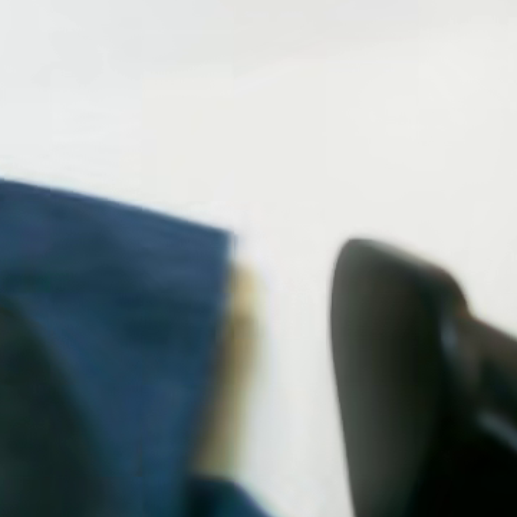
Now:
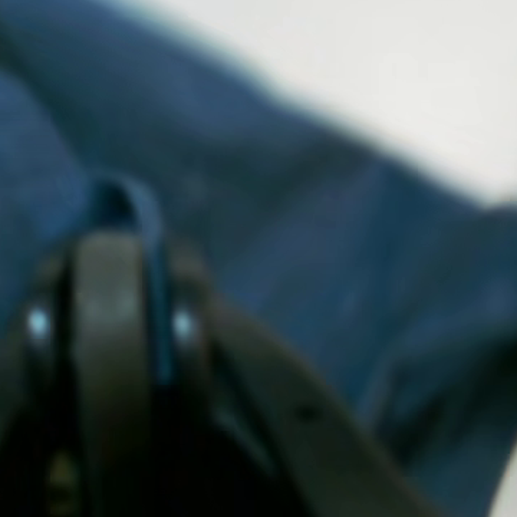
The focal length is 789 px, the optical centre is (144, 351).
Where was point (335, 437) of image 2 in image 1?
on the gripper
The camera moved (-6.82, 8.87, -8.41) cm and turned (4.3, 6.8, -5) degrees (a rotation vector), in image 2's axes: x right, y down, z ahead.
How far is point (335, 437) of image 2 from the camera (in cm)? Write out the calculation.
In image 1: it moves with the camera, so can't triangulate
Depth ≈ 7.9 cm
